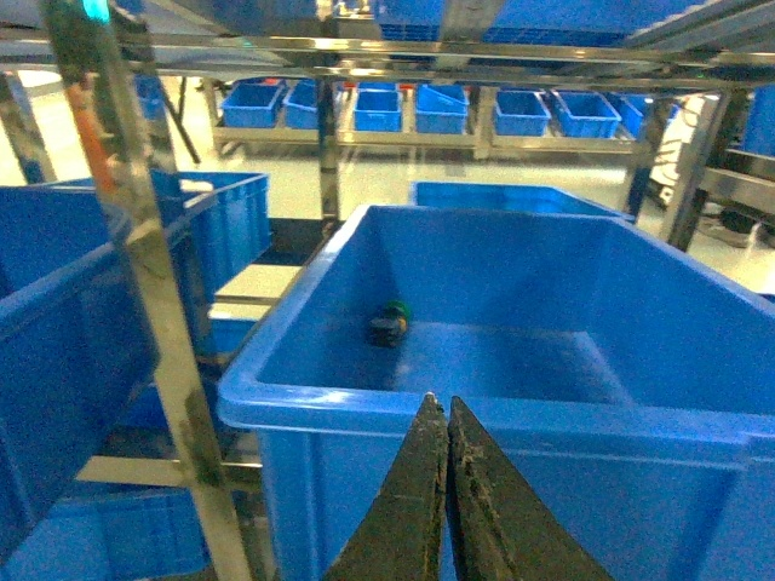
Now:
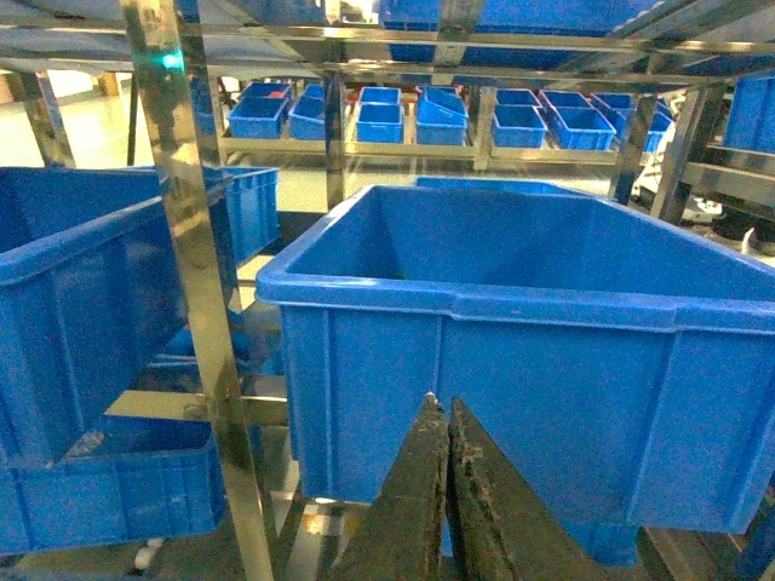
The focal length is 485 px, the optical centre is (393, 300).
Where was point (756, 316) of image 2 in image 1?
out of view
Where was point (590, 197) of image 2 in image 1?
[604, 217]
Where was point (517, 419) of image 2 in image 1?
hidden
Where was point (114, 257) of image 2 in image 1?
[70, 316]
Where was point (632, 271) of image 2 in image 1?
[655, 311]
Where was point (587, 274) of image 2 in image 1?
[601, 302]
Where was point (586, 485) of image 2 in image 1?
out of view
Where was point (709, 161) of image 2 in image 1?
[728, 167]
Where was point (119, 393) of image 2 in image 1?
[82, 467]
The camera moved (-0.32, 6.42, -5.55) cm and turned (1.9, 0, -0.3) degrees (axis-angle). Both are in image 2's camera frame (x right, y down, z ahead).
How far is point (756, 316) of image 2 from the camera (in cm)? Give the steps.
Same point in image 1: out of view, so can't triangulate
Estimated depth ≈ 26.2 cm
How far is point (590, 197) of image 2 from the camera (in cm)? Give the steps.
Same point in image 1: (604, 217)
Lens distortion: small
Corrected for the turn = (604, 217) rotated by (-1.9, 0, 0.3) degrees = (603, 235)
Shift in y = 235 − 197 = 38 px
Pixels from centre = 235 − 300 = -65 px
Depth = (focal length × move down − pixels from centre × move ahead) / shift = (485 × 6.42 − (-65) × (-5.55)) / 38 = (3113.7 − 360.75) / 38 = 2752.95 / 38 = 72.4 cm
